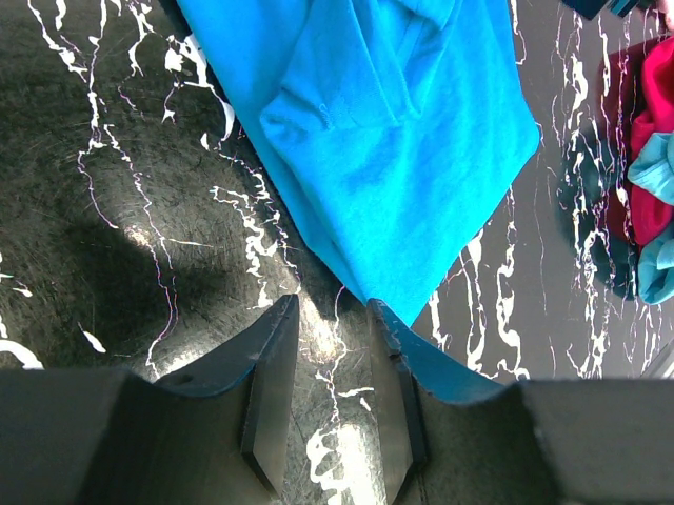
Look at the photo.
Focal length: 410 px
need distance point (198, 324) to point (112, 86)
(Unit: inches) Digits only. -> 3.7
I'm wondering how far point (75, 343) is from point (415, 97). (Unit: inches) Digits only. -> 6.8
Point (198, 324) is how far from the camera (inches)? Digits only. -> 6.6
How much further from the lens than point (112, 86) is point (522, 364) (inches)? Digits only. -> 7.2
